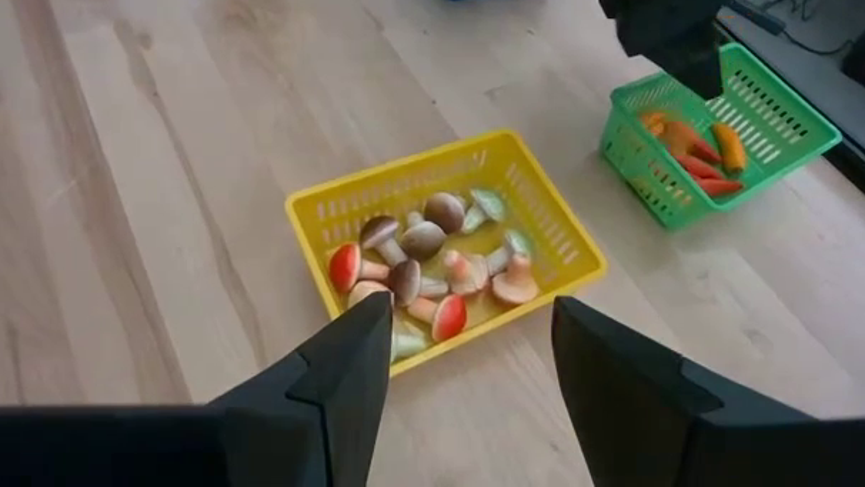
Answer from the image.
Along where the gripper points, the separation between its tips and the green basket at 788,134 is 279 millimetres.
The straight-line distance between the gripper tips and the yellow basket at 486,160 is 212 millimetres.
From the end effector fingertips to the carrot at 727,137 it is 379 millimetres.
The off-center distance of the green basket at 788,134 from the gripper centerline is 274 millimetres right.
